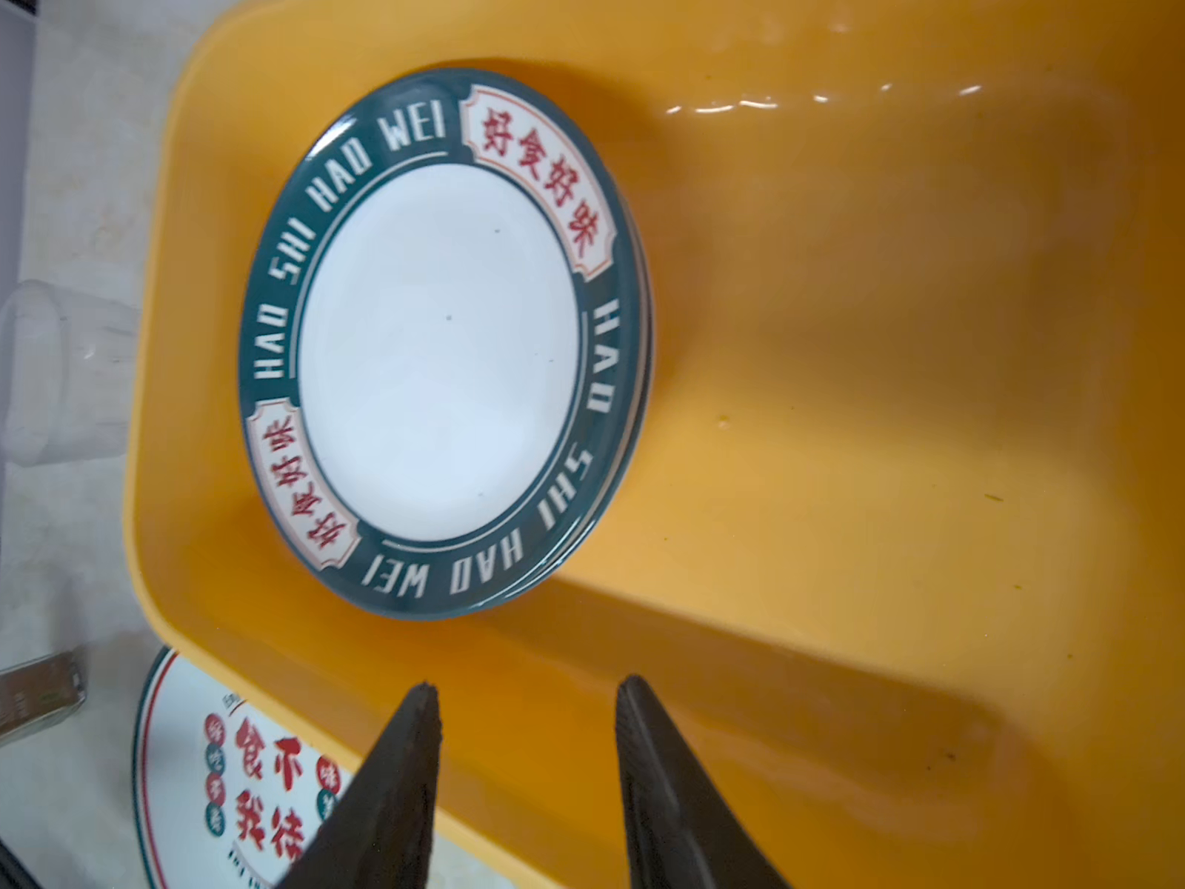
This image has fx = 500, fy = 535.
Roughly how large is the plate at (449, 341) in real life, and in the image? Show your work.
Physical span ≈ 19.0 cm
Opposite edges: (445, 69), (445, 616)
Span in the image = 616 - 69 = 547 px
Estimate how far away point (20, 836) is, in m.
0.425
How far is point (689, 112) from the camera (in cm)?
18.1
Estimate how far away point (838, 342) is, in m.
0.161
